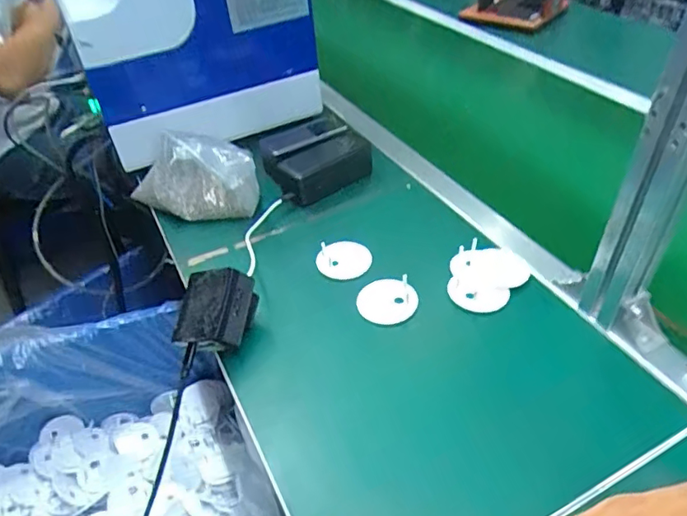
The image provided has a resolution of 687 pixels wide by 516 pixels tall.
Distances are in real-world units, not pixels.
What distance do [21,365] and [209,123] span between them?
42.2 centimetres

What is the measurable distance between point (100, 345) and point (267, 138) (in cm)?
39.1

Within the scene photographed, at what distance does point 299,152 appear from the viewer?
0.71 metres

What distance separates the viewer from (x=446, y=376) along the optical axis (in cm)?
53.5

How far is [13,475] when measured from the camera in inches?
32.24

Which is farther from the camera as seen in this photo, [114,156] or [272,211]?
[114,156]

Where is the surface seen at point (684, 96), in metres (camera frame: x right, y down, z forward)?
(0.241, -0.115, 0.378)

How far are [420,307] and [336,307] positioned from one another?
0.09 m

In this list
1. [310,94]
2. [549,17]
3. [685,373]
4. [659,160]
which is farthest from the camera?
[549,17]

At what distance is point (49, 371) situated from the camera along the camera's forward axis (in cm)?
76.4

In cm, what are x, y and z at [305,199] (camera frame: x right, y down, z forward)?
(-4.9, -7.6, 68.9)

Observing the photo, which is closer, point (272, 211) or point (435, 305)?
point (435, 305)

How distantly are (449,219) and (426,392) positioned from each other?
21.9cm

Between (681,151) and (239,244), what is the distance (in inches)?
17.76

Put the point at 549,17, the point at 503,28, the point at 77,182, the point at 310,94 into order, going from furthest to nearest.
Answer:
the point at 503,28 > the point at 549,17 > the point at 77,182 > the point at 310,94

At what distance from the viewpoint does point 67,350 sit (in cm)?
76.9

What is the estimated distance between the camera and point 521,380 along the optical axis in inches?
21.15

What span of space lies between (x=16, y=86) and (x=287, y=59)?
46.4 centimetres

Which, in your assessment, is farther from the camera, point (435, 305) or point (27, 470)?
point (27, 470)

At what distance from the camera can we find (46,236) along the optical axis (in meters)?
1.20

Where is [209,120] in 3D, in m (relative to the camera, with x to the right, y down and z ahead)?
(-0.185, -0.189, 0.738)

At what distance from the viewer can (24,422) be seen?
0.81 metres

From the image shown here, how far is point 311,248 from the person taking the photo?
64.4cm
